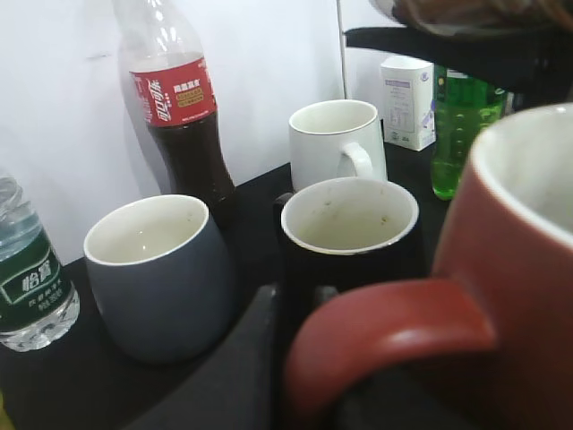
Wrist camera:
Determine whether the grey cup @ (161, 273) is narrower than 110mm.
Yes.
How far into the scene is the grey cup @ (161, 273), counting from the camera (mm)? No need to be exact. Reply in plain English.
250mm or so.
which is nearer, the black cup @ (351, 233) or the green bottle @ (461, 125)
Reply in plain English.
Going with the black cup.
